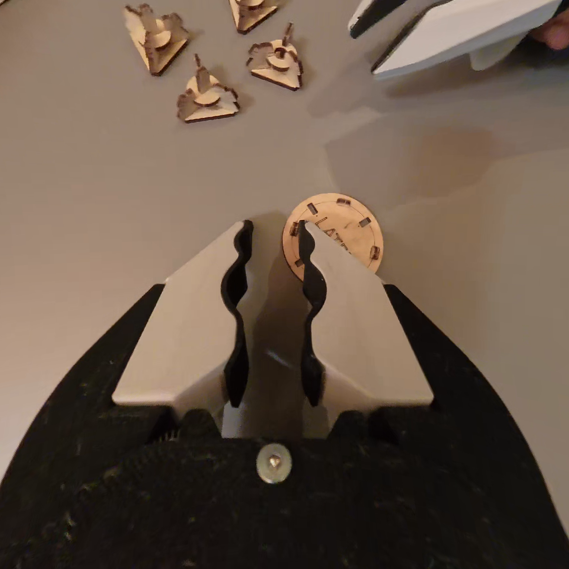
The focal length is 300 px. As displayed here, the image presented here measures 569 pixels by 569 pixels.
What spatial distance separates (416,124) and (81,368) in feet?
0.64

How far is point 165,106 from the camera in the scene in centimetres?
15.1

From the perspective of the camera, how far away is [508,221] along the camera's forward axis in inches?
6.72

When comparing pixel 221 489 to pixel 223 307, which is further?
pixel 223 307

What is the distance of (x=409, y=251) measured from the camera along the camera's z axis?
16.1cm

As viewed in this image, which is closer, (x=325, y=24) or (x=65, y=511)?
(x=65, y=511)

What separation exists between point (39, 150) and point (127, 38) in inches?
3.07

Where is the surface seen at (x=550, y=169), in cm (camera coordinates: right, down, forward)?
(16.0, -7.1, 17.7)

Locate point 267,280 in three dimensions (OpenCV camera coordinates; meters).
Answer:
(-0.009, -0.003, 0.150)

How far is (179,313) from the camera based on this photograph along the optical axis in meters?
0.09

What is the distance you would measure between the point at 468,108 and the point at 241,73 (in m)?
0.14

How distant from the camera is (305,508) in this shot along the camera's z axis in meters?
0.05

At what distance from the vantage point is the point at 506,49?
0.459 feet

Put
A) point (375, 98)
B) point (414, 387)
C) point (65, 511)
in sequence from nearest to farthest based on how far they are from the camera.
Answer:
point (65, 511)
point (414, 387)
point (375, 98)

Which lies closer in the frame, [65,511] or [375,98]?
[65,511]

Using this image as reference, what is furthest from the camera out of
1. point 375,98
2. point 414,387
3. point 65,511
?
point 375,98

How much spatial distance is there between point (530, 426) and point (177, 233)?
202 mm

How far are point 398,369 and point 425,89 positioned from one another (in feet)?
0.59

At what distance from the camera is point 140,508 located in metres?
0.05

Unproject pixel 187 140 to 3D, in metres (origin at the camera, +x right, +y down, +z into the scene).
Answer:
(-0.051, -0.077, 0.151)

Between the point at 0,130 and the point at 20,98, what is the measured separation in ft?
0.06

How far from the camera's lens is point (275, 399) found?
146 millimetres

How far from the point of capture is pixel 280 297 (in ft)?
0.49
